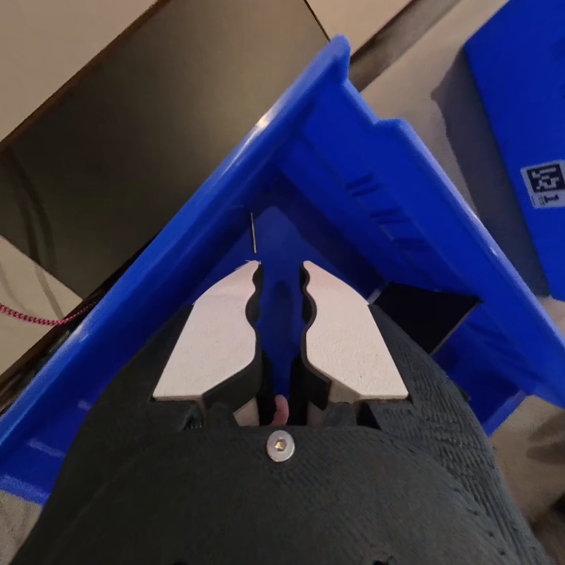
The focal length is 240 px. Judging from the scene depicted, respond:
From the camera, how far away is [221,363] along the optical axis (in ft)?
0.23

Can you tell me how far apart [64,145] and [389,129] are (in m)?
0.19

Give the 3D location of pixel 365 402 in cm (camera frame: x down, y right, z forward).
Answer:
(3.1, 2.2, 6.2)

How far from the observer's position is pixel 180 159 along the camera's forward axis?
0.17m

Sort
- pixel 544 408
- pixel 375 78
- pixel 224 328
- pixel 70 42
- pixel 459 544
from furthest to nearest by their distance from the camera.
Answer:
pixel 544 408
pixel 375 78
pixel 70 42
pixel 224 328
pixel 459 544

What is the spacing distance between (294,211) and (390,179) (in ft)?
0.28

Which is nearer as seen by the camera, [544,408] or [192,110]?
[192,110]

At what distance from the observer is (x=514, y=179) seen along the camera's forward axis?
0.697ft

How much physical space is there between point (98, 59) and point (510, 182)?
33.5 cm

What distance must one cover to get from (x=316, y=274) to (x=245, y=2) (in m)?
0.19

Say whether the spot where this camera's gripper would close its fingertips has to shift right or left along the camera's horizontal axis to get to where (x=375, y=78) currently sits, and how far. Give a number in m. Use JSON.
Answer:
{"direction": "right", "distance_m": 0.071}

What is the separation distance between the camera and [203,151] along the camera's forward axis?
0.17 metres

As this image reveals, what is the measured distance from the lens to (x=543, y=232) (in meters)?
0.22

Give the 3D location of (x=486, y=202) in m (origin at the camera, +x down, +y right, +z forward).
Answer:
(-0.075, 0.189, 0.220)

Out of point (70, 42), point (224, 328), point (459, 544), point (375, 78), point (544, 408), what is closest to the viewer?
point (459, 544)

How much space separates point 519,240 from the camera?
0.23m

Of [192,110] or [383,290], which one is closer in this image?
[192,110]

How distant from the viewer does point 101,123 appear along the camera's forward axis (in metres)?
0.15

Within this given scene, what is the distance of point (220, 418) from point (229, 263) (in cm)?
13.8

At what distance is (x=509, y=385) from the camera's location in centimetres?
21.0

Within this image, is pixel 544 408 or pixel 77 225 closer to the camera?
pixel 77 225

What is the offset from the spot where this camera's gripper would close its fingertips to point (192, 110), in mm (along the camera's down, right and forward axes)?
(-107, -61, 17)

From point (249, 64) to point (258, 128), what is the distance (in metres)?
0.13

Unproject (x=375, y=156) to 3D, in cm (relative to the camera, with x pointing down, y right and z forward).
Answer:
(-5.5, 4.1, 10.4)

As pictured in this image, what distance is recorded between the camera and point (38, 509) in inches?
7.59

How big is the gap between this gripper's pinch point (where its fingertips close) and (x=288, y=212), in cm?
6.2

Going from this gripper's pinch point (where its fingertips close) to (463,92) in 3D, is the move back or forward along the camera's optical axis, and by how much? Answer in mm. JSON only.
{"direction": "forward", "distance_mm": 51}
